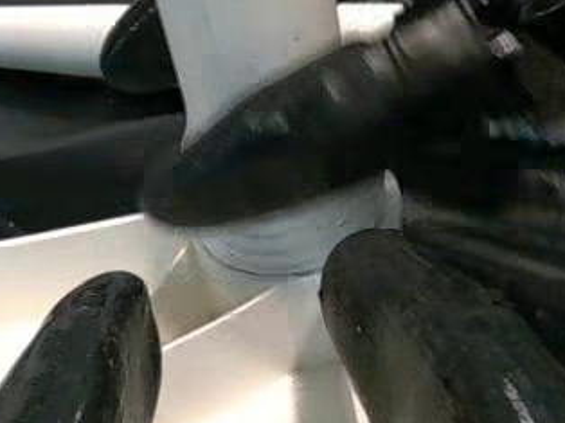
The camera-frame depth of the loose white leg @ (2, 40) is 326 millimeters.
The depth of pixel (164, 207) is 146 millimeters.
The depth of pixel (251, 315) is 163 millimeters.
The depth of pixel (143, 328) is 91 millimeters.
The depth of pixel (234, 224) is 148 millimeters.
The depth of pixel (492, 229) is 229 millimeters.
